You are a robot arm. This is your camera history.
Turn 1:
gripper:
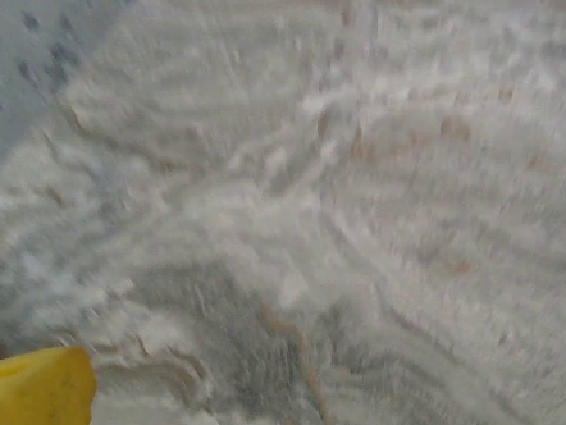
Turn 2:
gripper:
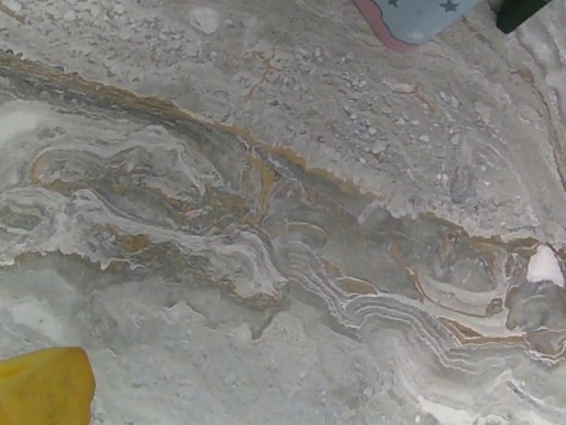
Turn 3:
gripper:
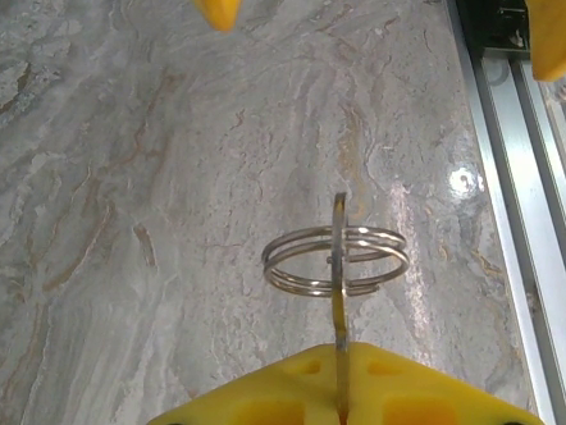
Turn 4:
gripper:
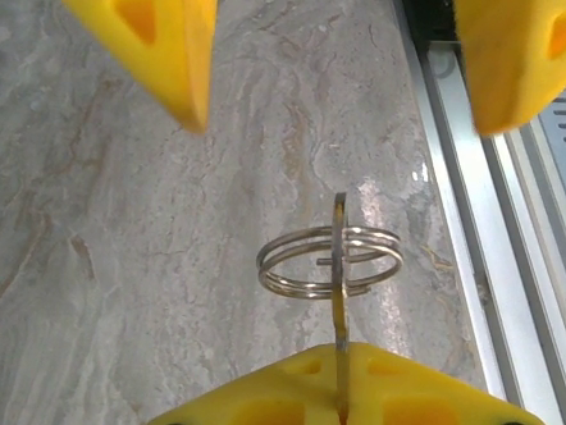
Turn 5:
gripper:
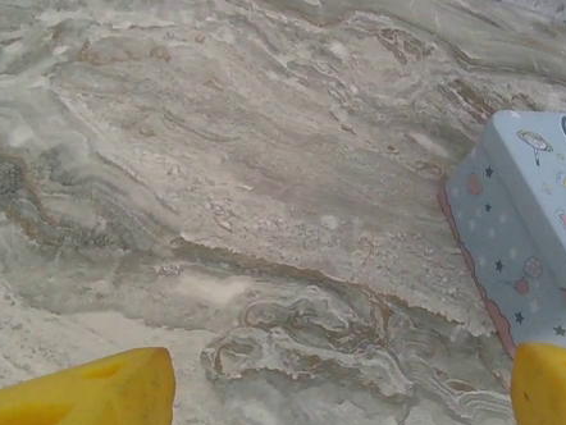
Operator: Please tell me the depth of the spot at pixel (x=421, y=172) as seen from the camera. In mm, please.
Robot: 342
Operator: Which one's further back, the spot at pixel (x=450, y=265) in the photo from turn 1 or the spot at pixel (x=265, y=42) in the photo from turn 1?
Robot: spot at pixel (x=265, y=42) in the photo from turn 1
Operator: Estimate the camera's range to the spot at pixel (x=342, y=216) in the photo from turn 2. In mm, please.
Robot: 194
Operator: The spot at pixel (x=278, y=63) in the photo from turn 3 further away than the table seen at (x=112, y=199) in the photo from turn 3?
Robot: yes
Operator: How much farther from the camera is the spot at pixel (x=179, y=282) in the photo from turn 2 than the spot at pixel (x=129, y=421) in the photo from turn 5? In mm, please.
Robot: 96
